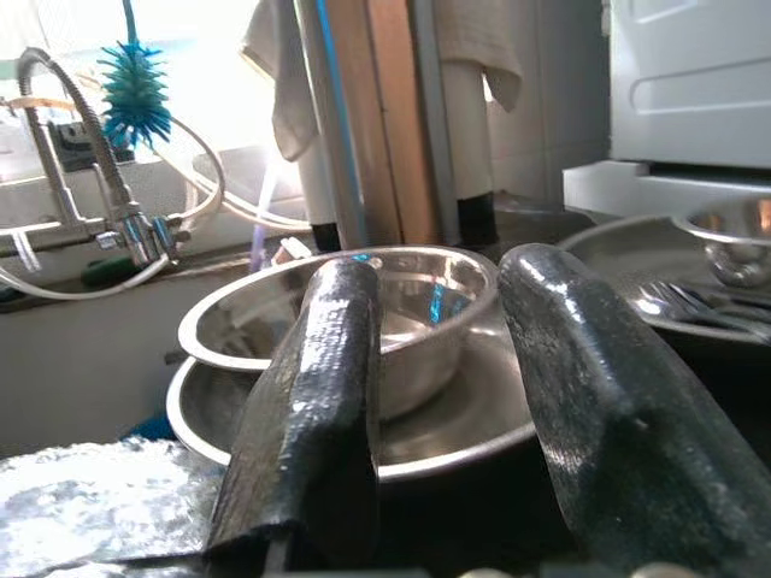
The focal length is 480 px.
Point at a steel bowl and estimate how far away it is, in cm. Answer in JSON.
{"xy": [437, 289], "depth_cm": 23.0}
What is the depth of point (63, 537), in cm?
14.8
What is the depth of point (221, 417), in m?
0.195
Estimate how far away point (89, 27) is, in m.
0.581
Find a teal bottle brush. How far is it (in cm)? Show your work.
Pixel: (137, 114)
Endpoints: (105, 75), (160, 71)
Apparent size = sqrt((160 - 105)^2 + (75 - 71)^2) = 55 px
Actual size: about 4.5 cm
Depth = focal length * actual size / apparent size = 480 * 4.5 / 55 = 39.3 cm
